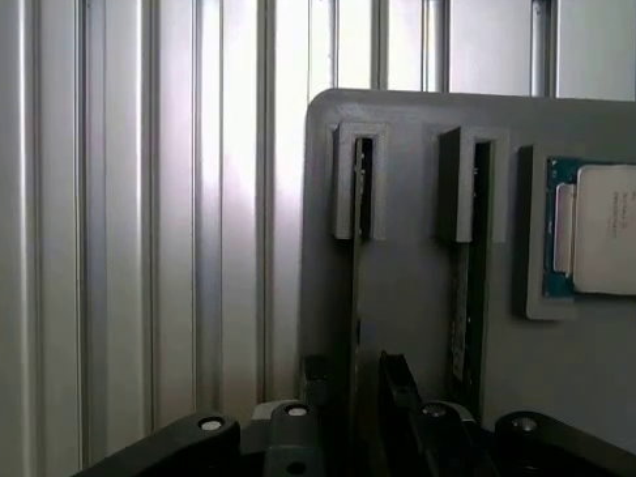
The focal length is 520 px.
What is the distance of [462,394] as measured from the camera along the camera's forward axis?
168mm

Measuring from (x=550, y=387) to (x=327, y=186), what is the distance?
10.6 centimetres

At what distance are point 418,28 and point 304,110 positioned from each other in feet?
0.164

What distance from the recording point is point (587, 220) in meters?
0.166

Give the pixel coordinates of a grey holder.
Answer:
(601, 426)

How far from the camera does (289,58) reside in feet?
0.586

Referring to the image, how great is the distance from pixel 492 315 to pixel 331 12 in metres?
0.121

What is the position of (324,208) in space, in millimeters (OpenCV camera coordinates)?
(2, -10, 177)

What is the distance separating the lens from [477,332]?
15.8 centimetres

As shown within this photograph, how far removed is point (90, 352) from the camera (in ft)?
0.599

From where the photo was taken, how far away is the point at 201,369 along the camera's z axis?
0.607 ft

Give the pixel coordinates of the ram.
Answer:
(354, 282)

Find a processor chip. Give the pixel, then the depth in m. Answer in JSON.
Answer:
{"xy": [627, 230], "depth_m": 0.167}

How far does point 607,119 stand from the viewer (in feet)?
0.586

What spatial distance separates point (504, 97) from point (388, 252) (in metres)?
0.068

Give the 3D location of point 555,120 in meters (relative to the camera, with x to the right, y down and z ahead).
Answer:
(0.083, -0.041, 0.178)

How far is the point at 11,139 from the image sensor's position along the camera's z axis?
0.575 ft
